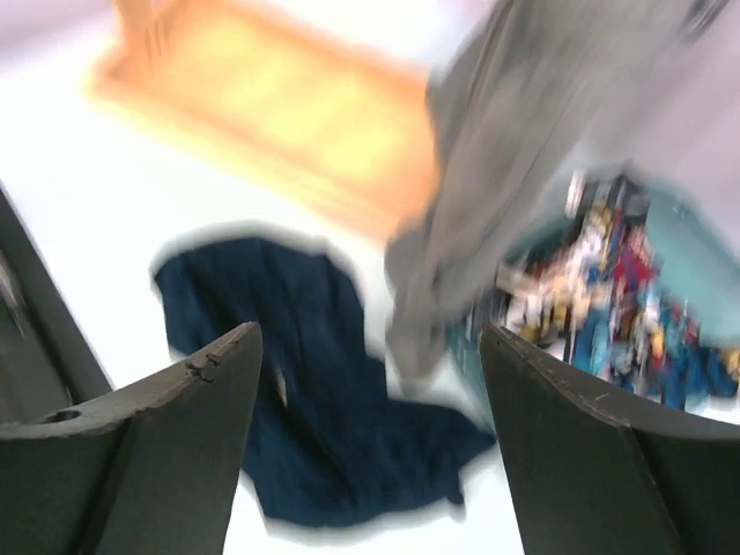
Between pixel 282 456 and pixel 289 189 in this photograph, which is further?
pixel 289 189

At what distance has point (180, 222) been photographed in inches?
22.19

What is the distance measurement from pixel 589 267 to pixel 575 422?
0.459 m

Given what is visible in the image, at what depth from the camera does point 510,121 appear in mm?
238

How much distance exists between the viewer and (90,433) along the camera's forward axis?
0.063 metres

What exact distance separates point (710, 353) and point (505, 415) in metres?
0.467

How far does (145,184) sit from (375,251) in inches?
12.12

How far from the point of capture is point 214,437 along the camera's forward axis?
4.12 inches

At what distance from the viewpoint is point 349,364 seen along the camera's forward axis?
0.482m

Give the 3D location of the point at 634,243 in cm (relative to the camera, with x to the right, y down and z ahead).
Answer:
(30.9, -4.4, 53.6)

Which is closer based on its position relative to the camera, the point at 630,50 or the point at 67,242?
the point at 630,50

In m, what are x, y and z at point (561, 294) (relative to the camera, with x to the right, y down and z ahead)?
(0.196, 0.015, 0.474)

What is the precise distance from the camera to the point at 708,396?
1.477ft

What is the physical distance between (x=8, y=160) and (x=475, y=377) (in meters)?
0.632

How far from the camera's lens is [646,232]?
579 mm

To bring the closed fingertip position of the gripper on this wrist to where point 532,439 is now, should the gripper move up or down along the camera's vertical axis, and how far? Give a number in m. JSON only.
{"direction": "down", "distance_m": 0.019}

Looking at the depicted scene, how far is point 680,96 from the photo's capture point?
0.523 meters

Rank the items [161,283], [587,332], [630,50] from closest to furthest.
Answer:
[630,50], [587,332], [161,283]

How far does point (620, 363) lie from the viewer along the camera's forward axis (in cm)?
42.1

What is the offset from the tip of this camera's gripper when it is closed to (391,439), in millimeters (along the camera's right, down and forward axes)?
(16, 134, 276)

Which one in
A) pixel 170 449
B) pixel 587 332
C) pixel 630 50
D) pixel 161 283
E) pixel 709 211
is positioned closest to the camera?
pixel 170 449

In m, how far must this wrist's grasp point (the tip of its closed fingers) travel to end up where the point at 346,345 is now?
0.344

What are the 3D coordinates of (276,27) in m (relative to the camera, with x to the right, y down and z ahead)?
(-0.145, -0.372, 0.659)

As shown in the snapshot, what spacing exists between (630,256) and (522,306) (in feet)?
0.541

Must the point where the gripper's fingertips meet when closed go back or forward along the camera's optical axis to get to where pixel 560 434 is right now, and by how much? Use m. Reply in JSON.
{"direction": "back", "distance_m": 0.063}

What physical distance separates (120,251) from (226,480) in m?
0.517
